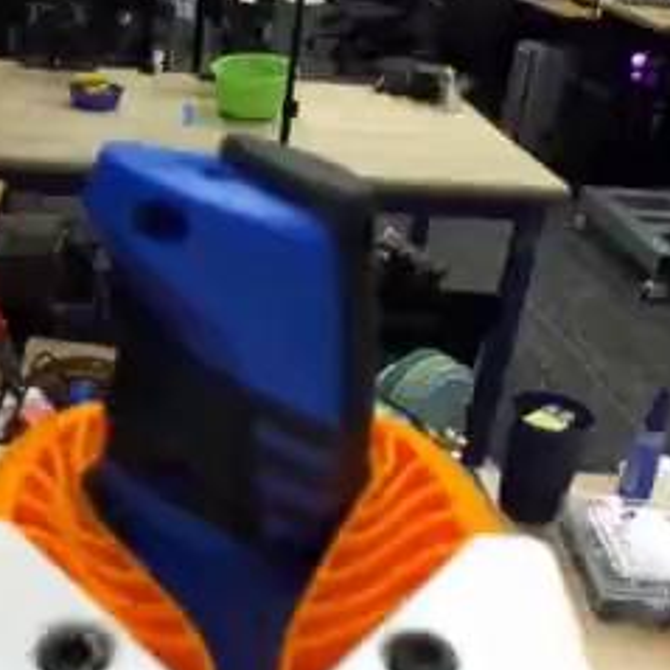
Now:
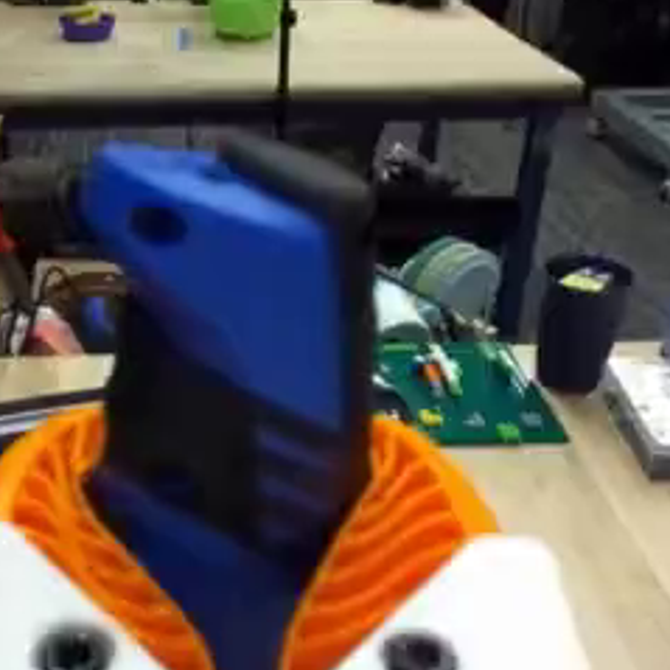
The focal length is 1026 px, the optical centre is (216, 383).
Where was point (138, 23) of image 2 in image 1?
[145, 96]
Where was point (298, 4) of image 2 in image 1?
[301, 91]
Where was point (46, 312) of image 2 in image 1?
[33, 394]
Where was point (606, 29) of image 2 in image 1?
[599, 128]
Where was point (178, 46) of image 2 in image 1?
[181, 121]
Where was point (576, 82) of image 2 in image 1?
[563, 189]
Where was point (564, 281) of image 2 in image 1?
[529, 418]
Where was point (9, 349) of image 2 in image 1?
out of view
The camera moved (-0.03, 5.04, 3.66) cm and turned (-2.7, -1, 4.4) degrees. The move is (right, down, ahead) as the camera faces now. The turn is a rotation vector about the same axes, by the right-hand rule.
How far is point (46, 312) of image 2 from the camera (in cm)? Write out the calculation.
In image 1: (33, 394)
Lens distortion: small
With the camera's turn undone = (33, 394) rotated by (2.7, 1, -4.4) degrees = (51, 359)
Shift in y = 359 − 312 = 47 px
Pixels from centre = 359 − 383 = -24 px
Depth = (focal length × move down − pixels from centre × move ahead) ÷ shift = (1026 × 5.04 − (-24) × 3.66) ÷ 47 = (5171.04 − (-87.84)) ÷ 47 = 5258.88 ÷ 47 = 111.9 cm
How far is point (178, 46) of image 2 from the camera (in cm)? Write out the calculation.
In image 1: (181, 121)
Lens distortion: small
With the camera's turn undone = (181, 121) rotated by (2.7, 1, -4.4) degrees = (176, 72)
Shift in y = 72 − 46 = 26 px
Pixels from centre = 72 − 383 = -311 px
Depth = (focal length × move down − pixels from centre × move ahead) ÷ shift = (1026 × 5.04 − (-311) × 3.66) ÷ 26 = (5171.04 − (-1138.26)) ÷ 26 = 6309.3 ÷ 26 = 242.7 cm
